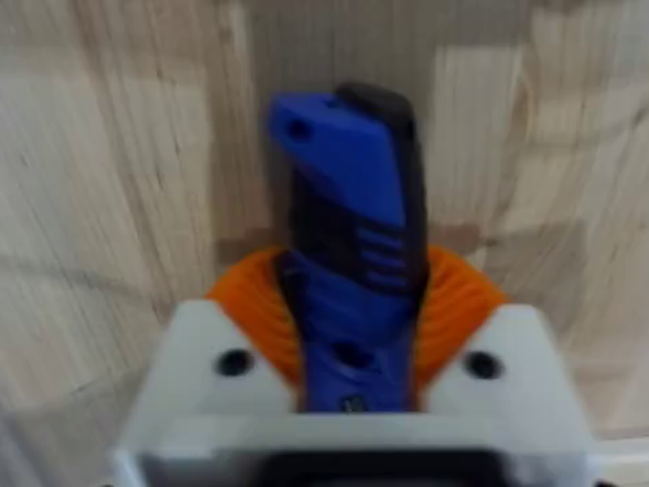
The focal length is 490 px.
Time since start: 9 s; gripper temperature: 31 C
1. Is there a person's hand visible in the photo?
No, there is no hand in view.
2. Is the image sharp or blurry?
The image is fairly blurry, with soft edges throughout.
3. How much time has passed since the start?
9 s
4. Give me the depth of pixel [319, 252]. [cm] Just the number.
17.0
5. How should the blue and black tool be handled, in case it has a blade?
Hold it by the body, away from the ends.
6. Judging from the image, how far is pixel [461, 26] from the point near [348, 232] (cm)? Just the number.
7.4
